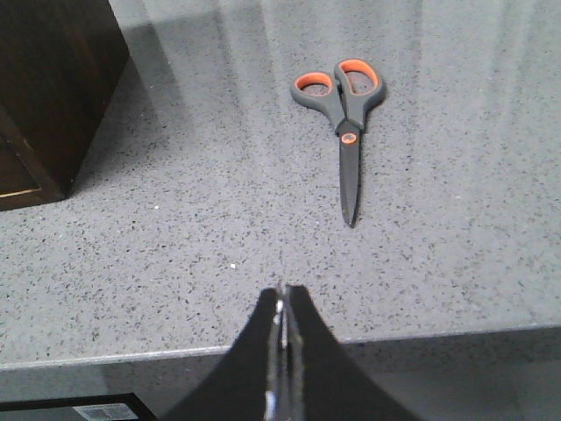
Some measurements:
need to line up on the scissors at column 344, row 115, how much each way
=> 52 millimetres right and 15 millimetres up.
Estimate how much forward motion is left before the fingertips draw level with the scissors at column 344, row 115.
=> 246 millimetres.
